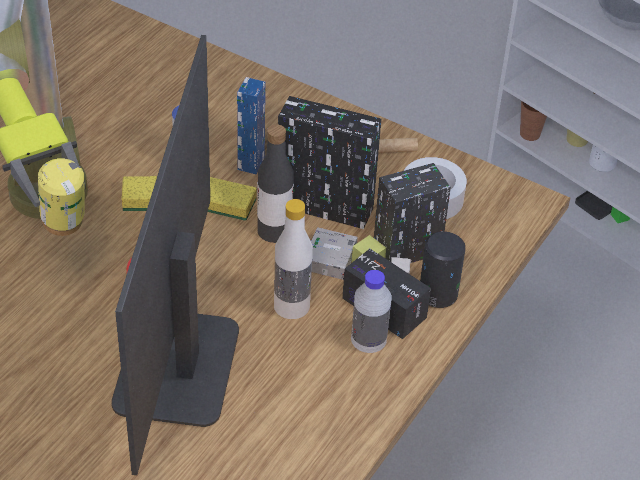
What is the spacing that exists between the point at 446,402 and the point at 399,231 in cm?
87.2

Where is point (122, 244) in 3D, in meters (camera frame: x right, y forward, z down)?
(-0.339, 2.406, 0.008)

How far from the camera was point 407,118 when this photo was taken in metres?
3.77

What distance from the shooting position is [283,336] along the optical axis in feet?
7.46

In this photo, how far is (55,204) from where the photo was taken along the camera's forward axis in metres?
1.99

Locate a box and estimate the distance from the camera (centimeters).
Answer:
(331, 252), 237.2 centimeters

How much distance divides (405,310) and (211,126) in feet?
2.02

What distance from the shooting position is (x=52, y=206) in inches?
78.39

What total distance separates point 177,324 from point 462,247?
0.48 meters

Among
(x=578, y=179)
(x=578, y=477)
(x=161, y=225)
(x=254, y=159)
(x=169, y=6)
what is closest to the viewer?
(x=161, y=225)

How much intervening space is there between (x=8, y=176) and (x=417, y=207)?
0.75m

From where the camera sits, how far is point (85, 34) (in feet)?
9.22

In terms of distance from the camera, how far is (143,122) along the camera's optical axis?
103.55 inches

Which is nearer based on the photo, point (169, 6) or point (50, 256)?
point (50, 256)

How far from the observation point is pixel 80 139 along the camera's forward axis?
2.59 metres

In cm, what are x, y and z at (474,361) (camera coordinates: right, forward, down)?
(35.2, 318.8, 27.6)

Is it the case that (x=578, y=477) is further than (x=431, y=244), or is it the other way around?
(x=578, y=477)

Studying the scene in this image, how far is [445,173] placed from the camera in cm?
251.3

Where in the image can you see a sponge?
[231,199]
